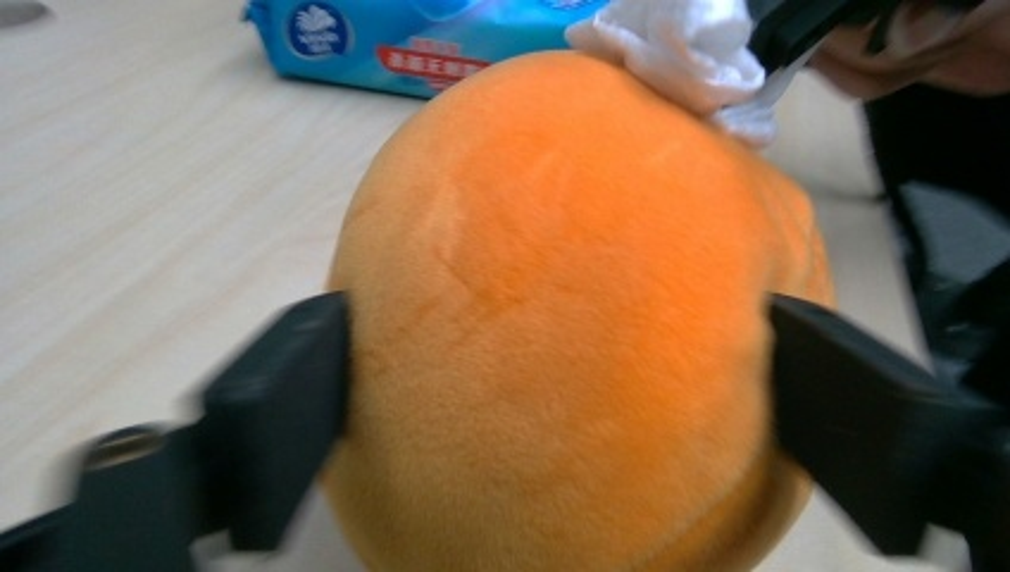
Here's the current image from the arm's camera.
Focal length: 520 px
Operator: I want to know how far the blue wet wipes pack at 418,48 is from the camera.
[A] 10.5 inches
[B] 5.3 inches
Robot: A
